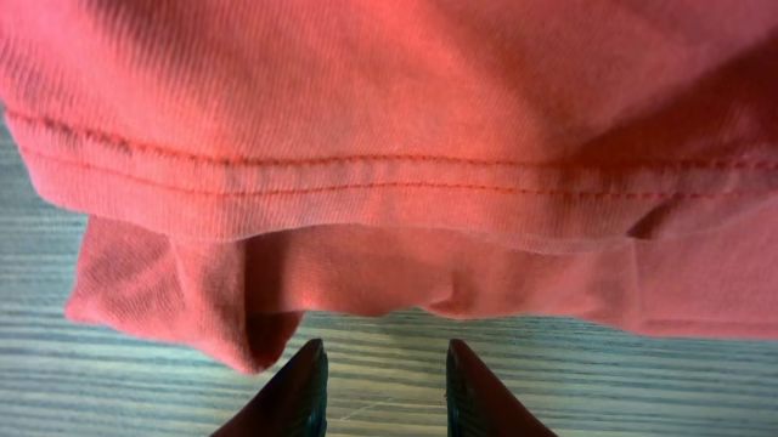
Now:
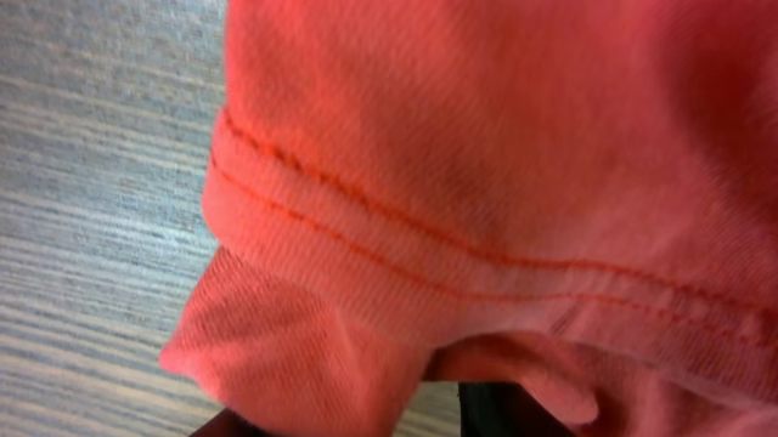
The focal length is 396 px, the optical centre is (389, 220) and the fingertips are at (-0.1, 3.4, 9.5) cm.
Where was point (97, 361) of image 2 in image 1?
[72, 343]
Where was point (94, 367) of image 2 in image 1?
[71, 349]
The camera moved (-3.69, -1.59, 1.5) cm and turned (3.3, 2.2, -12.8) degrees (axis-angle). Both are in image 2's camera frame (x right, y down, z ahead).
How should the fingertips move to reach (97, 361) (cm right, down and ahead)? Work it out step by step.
In image 1: (72, 343)
Lens distortion: small
With the camera's turn undone = (72, 343) rotated by (-3.3, -2.2, 12.8) degrees = (18, 294)
Parallax in x = 18 - 97 = -79 px
Pixels from centre = 18 - 389 = -371 px
Depth = (focal length * move right - pixels from centre * move ahead) / parallax = (396 * (-3.69) - (-371) * 1.5) / (-79) = (-1461.24 - (-556.5)) / (-79) = -904.74 / (-79) = 11.5 cm
Right of the camera = (x - centre x) * depth / focal length = (97 - 389) * 11.5 / 396 = -8.5 cm
Down from the camera = (y - centre y) * depth / focal length = (361 - 220) * 11.5 / 396 = 4.1 cm
Offset = (right, down, depth) - fingertips = (-8.5, 4.1, 11.5) - (-0.1, 3.4, 9.5) = (-8.4, 0.7, 2.0) cm
If I closed now, would that point be between the fingertips? no
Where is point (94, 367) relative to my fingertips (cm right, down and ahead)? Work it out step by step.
In image 1: (71, 349)
Lens distortion: small
With the camera's turn undone = (71, 349) rotated by (-3.3, -2.2, 12.8) degrees = (15, 300)
Parallax in x = 15 - 94 = -79 px
Pixels from centre = 15 - 389 = -374 px
Depth = (focal length * move right - pixels from centre * move ahead) / parallax = (396 * (-3.69) - (-374) * 1.5) / (-79) = (-1461.24 - (-561)) / (-79) = -900.24 / (-79) = 11.4 cm
Right of the camera = (x - centre x) * depth / focal length = (94 - 389) * 11.4 / 396 = -8.5 cm
Down from the camera = (y - centre y) * depth / focal length = (367 - 220) * 11.4 / 396 = 4.2 cm
Offset = (right, down, depth) - fingertips = (-8.5, 4.2, 11.4) - (-0.1, 3.4, 9.5) = (-8.4, 0.8, 1.9) cm
If I closed now, would that point be between the fingertips? no
